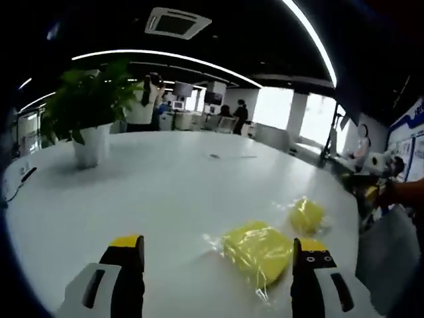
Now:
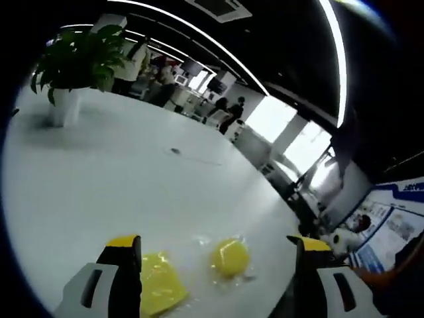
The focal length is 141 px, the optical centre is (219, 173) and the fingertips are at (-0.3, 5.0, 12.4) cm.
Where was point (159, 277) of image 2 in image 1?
[266, 239]
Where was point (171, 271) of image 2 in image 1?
[274, 232]
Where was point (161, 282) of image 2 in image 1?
[268, 244]
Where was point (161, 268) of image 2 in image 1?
[260, 233]
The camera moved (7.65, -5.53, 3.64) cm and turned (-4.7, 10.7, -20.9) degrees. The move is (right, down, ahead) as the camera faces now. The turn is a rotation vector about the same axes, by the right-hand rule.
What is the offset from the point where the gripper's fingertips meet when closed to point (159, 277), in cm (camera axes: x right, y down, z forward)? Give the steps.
Match in image 1: (266, 239)
Lens distortion: too large to triangulate
Depth: about 13.5 cm
Right of the camera: about -7.8 cm
Down from the camera: about 13.7 cm
Offset = (right, down, depth) - fingertips = (-7.8, 13.7, 13.5) - (-0.3, 5.0, 12.4) = (-7.5, 8.7, 1.1) cm
Between the fingers? no
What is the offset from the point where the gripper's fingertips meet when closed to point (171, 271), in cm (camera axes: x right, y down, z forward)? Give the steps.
Match in image 1: (274, 232)
Lens distortion: too large to triangulate
Depth: about 15.2 cm
Right of the camera: about -6.6 cm
Down from the camera: about 13.8 cm
Offset = (right, down, depth) - fingertips = (-6.6, 13.8, 15.2) - (-0.3, 5.0, 12.4) = (-6.3, 8.8, 2.8) cm
Between the fingers? no
